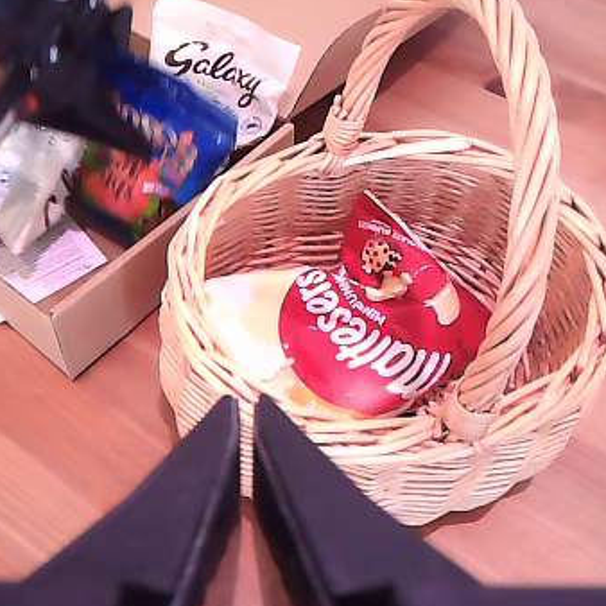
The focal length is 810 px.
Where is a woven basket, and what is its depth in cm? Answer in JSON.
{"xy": [526, 244], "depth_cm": 26.7}
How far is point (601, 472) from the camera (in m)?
0.444
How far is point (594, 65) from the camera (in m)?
0.653
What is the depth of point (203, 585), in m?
0.088
